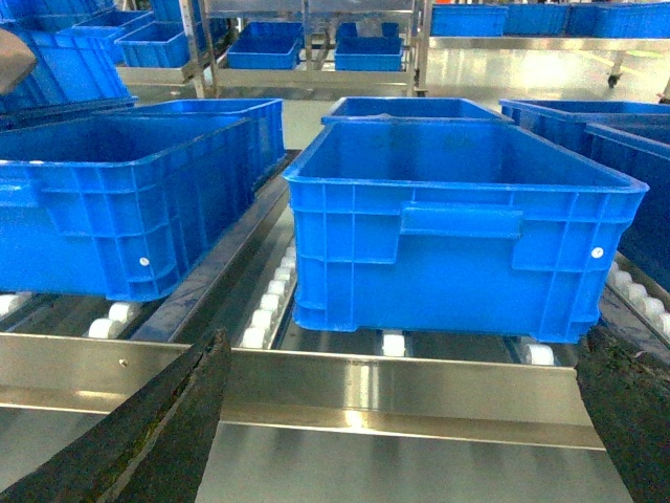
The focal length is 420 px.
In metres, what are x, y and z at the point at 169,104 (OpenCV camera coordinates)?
(-0.437, -0.402, 1.053)

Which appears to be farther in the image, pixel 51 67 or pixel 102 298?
pixel 51 67

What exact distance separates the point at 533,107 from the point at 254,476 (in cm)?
89.9

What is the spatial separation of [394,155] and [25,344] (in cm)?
60.6

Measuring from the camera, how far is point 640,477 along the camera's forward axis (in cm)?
8.2

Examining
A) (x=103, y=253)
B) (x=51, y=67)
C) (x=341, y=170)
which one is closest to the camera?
(x=103, y=253)

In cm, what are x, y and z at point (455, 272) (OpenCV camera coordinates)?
(10.8, 1.0, 39.7)

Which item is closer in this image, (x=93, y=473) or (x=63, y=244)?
(x=93, y=473)

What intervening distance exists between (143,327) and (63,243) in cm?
14.2

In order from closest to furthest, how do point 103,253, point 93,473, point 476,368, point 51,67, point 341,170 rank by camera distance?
point 93,473, point 476,368, point 103,253, point 341,170, point 51,67

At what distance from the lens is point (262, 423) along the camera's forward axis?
1.358 feet

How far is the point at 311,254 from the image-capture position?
401mm

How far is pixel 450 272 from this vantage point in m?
0.40

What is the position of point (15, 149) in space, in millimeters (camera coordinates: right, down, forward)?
(-503, -176, 639)

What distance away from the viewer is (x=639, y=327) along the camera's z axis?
1.390 ft

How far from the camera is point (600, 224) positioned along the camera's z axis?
1.216 ft

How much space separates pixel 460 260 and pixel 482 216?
0.05 meters

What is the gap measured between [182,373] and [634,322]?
0.49 metres

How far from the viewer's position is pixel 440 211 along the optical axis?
14.00 inches

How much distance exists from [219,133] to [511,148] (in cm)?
47.0

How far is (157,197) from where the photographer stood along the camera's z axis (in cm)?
47.0

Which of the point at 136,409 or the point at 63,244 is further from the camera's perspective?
the point at 63,244

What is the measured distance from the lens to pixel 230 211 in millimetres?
714
